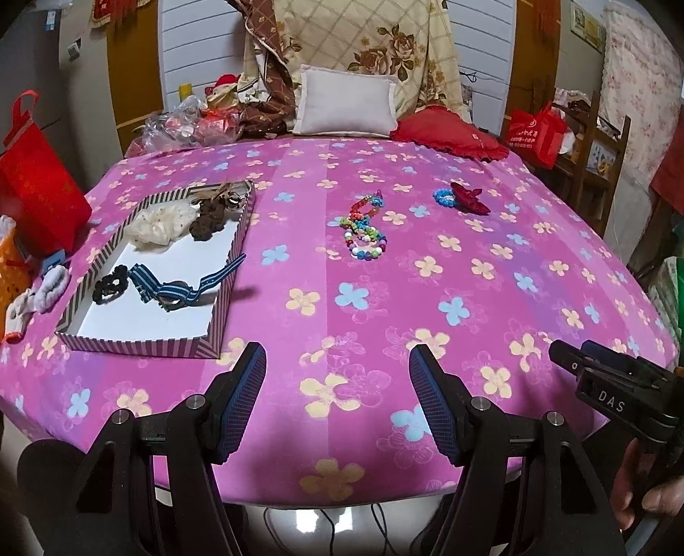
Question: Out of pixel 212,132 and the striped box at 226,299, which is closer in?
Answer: The striped box at 226,299.

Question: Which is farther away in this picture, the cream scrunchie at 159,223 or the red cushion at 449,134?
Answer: The red cushion.

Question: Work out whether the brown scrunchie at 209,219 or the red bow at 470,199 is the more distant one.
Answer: The red bow.

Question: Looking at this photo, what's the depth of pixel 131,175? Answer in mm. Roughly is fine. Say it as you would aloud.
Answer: Five hundred seventy-three millimetres.

